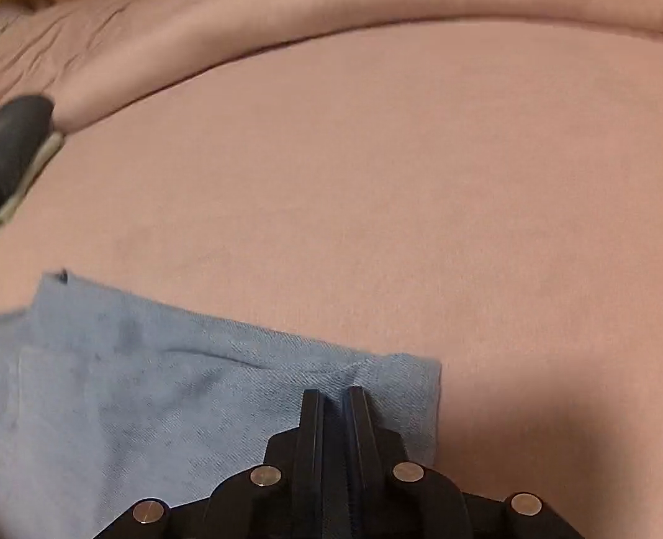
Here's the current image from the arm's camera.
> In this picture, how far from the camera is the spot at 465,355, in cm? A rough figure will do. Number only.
13
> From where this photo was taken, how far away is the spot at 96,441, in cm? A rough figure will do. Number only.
14
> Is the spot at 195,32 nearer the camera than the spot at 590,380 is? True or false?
false
